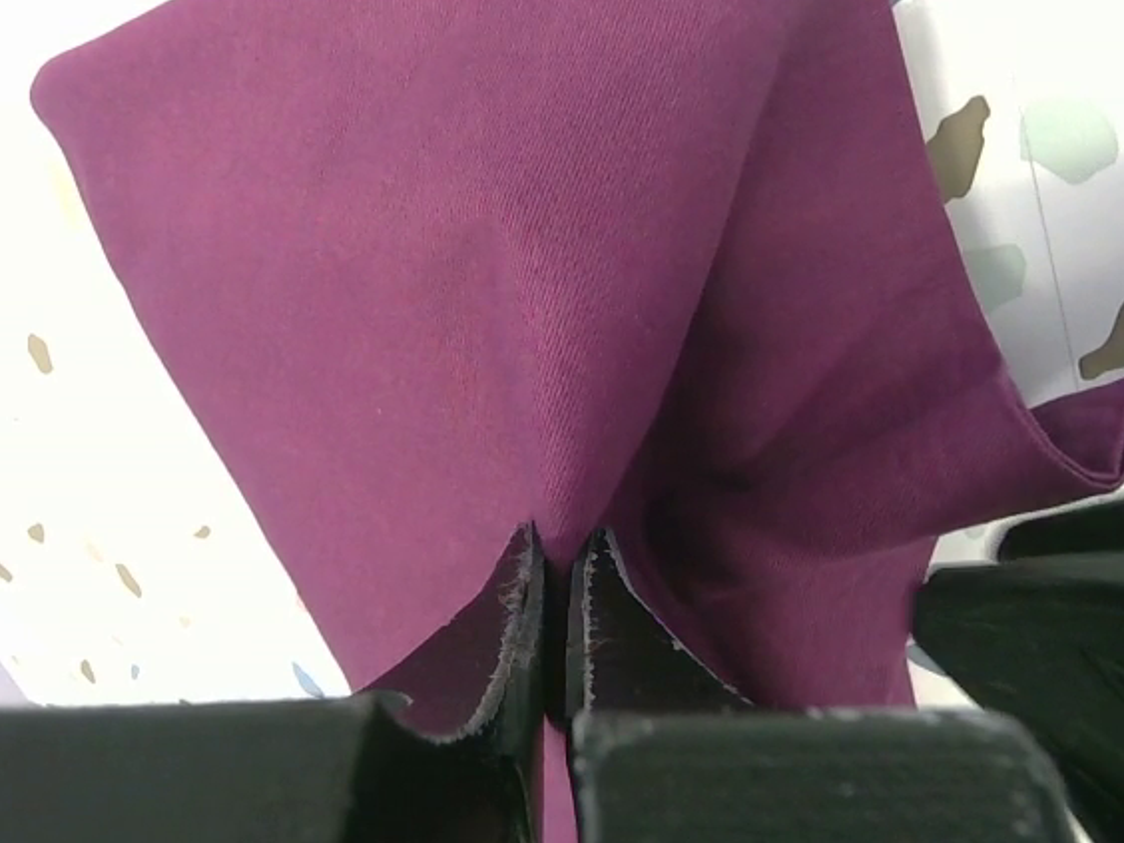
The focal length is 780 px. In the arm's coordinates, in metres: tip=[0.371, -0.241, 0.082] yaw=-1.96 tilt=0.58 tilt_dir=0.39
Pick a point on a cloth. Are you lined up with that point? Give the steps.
Cloth: pixel (497, 226)
Spot straight below the gripper: (609, 491)
Error right in the image ≈ -0.018 m
Error up in the image ≈ 0.055 m
Image right, in the arm's axes = (cos(yaw), sin(yaw)) = (cos(-1.96), sin(-1.96)) = (-0.379, -0.925)
Image up, in the arm's axes = (-sin(yaw), cos(yaw)) = (0.925, -0.379)
Move = error right × image right + error up × image up = -0.018 × (-0.379, -0.925) + 0.055 × (0.925, -0.379) = (0.058, -0.004) m
Goal = tip + move = (0.371, -0.241) + (0.058, -0.004) = (0.429, -0.245) m
Distance to move = √(0.058² + (-0.004)²) = 0.058 m
Lined up (within 0.02 m)? 0.058 ≥ 0.02, so no
